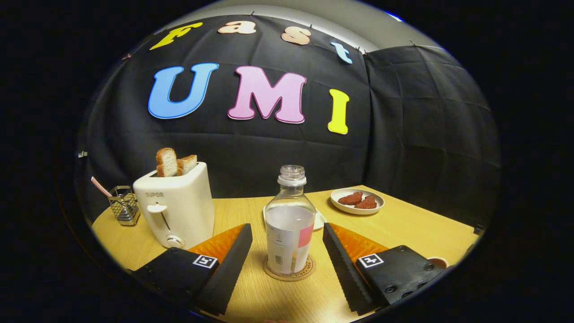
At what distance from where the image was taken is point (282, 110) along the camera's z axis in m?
0.60

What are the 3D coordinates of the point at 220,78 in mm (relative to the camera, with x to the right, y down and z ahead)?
(-287, -419, 444)

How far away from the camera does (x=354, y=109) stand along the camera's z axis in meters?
0.83

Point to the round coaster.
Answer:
(290, 277)

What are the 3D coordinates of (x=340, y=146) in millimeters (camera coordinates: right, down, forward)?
(281, -134, 798)

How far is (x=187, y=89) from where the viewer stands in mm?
387

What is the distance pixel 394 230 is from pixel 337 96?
80.9 cm

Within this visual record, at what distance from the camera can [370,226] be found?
0.33 meters

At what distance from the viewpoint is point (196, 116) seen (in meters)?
0.43

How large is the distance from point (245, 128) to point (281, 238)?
1.635ft

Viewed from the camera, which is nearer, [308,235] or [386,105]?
[308,235]

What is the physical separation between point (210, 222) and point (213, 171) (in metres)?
0.30

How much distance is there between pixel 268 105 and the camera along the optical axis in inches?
22.12

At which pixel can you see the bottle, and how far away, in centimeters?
[290,224], 14.4 centimeters

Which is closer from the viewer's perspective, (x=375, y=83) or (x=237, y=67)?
(x=237, y=67)

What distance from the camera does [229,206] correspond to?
419 mm

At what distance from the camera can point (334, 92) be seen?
0.72 m

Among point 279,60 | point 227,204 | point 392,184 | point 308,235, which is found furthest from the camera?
point 392,184

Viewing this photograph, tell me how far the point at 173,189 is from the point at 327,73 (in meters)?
0.94
